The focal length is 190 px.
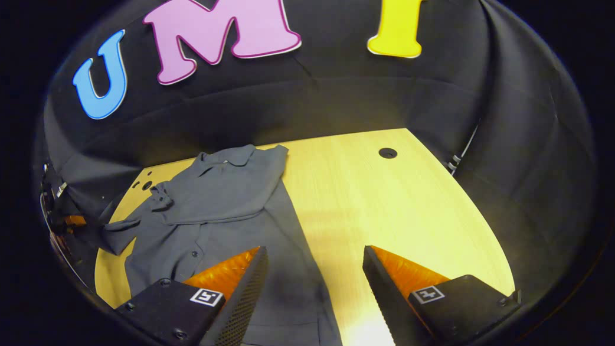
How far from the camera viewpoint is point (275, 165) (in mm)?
503

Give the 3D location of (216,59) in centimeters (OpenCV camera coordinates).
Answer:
(-21.2, -29.4, 32.3)

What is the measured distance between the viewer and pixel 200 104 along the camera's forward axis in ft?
1.42

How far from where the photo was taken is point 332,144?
0.60 meters

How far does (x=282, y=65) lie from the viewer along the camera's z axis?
378 millimetres

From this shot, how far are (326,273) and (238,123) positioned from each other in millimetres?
502

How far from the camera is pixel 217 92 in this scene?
410 millimetres

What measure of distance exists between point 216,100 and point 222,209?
323 millimetres

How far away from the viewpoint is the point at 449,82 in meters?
0.42

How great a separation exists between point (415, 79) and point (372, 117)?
206 millimetres

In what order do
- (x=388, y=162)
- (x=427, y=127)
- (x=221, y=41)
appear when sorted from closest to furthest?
(x=221, y=41)
(x=388, y=162)
(x=427, y=127)

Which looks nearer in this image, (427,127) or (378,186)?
(378,186)

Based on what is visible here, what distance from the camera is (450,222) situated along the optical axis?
30.5cm

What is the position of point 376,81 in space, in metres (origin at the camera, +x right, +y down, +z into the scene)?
(0.191, -0.288, 0.443)

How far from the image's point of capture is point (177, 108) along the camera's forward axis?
42.3 centimetres

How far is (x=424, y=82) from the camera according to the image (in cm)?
44.0

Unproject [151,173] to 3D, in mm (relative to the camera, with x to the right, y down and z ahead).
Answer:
(-694, 8, 627)

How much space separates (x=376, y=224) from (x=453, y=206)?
0.20m

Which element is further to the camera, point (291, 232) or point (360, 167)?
point (360, 167)

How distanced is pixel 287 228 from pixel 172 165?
0.62 meters

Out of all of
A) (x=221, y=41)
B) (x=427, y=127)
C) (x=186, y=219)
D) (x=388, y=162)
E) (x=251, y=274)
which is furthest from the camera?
(x=427, y=127)

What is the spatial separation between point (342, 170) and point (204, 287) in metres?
0.45

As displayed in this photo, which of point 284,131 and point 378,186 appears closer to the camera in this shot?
point 378,186
